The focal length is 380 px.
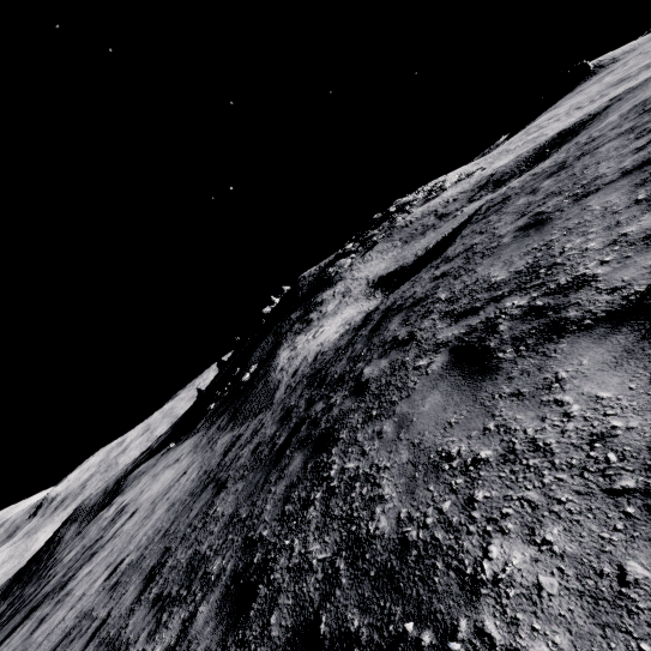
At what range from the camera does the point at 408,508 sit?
2623 millimetres

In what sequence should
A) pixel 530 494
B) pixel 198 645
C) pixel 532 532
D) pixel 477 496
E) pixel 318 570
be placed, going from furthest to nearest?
pixel 198 645 > pixel 318 570 > pixel 477 496 > pixel 530 494 > pixel 532 532

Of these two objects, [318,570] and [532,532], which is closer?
[532,532]

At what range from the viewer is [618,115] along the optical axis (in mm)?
12222

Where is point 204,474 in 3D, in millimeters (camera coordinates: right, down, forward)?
(-3785, 4642, 11787)

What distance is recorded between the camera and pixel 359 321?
13.7m

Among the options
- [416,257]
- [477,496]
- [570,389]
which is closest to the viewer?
[477,496]

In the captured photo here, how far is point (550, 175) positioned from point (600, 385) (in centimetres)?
958

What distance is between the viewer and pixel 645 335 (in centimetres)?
243

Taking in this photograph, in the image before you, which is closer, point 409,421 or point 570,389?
point 570,389

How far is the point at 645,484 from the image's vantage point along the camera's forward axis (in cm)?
164

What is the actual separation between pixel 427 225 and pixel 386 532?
94.7 feet

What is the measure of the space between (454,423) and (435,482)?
606mm

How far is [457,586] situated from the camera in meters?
1.84

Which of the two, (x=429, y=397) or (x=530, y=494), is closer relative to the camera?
(x=530, y=494)

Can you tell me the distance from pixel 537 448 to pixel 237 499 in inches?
216

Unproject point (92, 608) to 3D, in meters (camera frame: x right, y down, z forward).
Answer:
(-4.79, 5.83, 7.68)

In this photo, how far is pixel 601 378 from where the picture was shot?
237 cm

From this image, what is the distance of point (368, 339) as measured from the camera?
29.6 ft

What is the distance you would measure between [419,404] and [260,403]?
12.2 m

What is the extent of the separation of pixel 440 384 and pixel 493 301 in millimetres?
1659

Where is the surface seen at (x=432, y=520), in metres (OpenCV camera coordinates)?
(0.65, 1.19, 2.34)

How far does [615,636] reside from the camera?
4.20 feet
